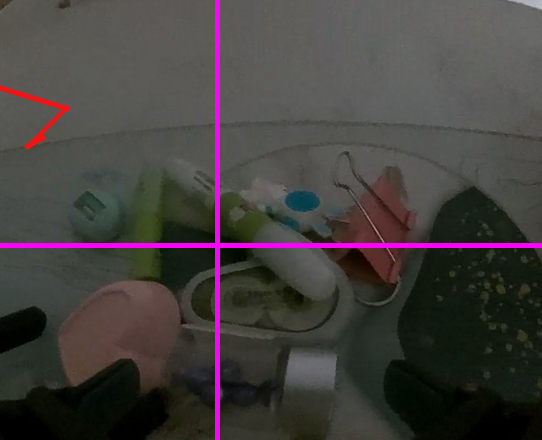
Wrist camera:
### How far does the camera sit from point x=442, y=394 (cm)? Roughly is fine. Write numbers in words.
nine centimetres

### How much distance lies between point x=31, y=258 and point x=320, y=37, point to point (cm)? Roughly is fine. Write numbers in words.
thirty centimetres

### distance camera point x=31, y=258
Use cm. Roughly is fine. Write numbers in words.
twenty-three centimetres

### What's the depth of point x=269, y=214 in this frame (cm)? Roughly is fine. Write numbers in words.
twenty centimetres

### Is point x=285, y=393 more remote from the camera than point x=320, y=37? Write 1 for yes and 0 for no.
0

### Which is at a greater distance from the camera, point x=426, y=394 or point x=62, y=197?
point x=62, y=197

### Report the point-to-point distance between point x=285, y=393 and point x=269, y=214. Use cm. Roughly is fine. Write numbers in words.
nine centimetres

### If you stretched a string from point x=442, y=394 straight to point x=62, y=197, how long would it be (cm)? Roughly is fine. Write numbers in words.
twenty-six centimetres

